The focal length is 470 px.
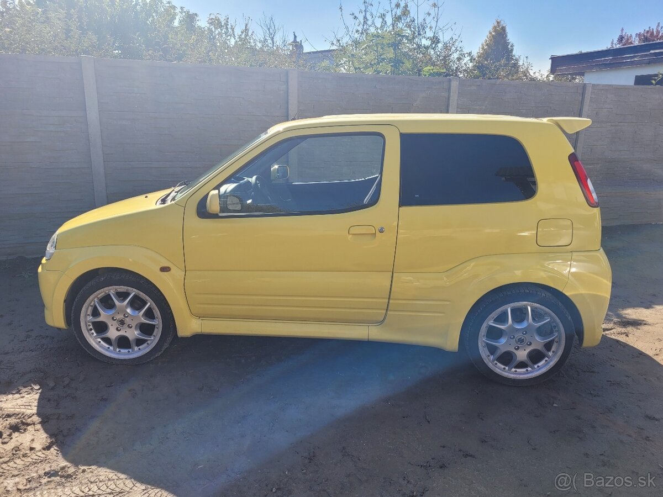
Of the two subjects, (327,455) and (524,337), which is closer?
(327,455)

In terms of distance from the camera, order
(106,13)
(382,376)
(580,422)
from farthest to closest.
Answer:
(106,13) → (382,376) → (580,422)

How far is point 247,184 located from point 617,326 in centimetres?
377

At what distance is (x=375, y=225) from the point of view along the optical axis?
3.31m

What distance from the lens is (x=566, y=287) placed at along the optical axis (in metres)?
3.29

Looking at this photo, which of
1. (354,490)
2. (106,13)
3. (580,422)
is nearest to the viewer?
(354,490)

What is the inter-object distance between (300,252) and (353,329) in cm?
71

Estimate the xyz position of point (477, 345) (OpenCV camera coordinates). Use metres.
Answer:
(1.05, 0.70, 3.42)

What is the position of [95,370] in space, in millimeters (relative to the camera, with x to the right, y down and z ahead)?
(-1828, 943, 3670)

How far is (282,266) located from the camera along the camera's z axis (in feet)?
11.3

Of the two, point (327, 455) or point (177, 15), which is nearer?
point (327, 455)

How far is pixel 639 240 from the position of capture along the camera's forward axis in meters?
7.91

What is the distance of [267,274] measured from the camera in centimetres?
347

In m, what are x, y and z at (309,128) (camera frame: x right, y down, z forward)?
(-0.16, -0.87, 3.45)

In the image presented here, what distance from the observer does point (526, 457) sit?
2764mm

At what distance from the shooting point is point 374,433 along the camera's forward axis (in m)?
2.95

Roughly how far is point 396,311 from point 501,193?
1116 millimetres

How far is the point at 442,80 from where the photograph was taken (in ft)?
24.7

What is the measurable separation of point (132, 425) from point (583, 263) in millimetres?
3190

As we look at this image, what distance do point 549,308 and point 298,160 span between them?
448 centimetres

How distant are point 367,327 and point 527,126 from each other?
1.85 m

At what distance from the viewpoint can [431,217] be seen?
3.30 meters

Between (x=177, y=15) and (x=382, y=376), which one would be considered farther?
(x=177, y=15)
